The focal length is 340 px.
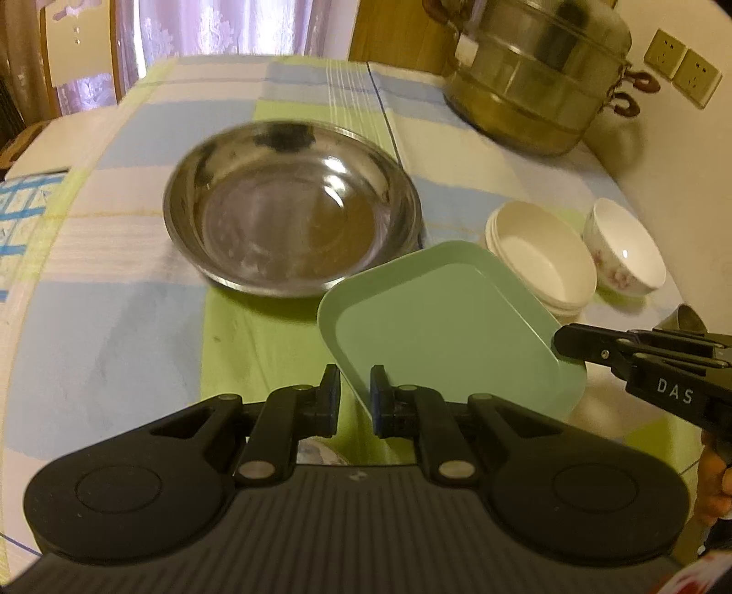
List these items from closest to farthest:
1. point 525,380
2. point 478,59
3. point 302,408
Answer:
1. point 302,408
2. point 525,380
3. point 478,59

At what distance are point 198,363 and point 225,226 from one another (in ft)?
0.38

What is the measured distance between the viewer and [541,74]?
33.3cm

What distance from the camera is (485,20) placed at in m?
0.33

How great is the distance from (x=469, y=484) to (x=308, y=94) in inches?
19.48

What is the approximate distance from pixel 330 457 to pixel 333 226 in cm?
18.6

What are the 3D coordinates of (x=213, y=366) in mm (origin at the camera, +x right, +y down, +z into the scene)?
(-95, 52, 208)

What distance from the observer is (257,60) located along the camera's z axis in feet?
1.57

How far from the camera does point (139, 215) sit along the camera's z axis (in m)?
0.26

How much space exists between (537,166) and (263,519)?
0.54 meters

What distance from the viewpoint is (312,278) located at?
255mm

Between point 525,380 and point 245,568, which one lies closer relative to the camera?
point 245,568

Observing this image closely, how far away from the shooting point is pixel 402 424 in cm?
9.5

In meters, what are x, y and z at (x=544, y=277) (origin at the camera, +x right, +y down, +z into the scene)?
(0.192, -0.010, 0.312)

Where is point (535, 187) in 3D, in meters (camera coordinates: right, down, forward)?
(0.245, -0.138, 0.407)

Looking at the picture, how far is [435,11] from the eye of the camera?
37.0 centimetres

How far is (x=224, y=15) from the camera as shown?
0.99 metres

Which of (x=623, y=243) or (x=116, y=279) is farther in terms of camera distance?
(x=623, y=243)

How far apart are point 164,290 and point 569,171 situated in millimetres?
590

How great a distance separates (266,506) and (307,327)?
19.1 cm

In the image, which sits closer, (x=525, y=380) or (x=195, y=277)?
(x=525, y=380)

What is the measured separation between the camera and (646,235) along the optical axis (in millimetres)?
308

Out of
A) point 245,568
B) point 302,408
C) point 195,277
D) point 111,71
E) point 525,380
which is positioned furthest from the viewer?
point 111,71
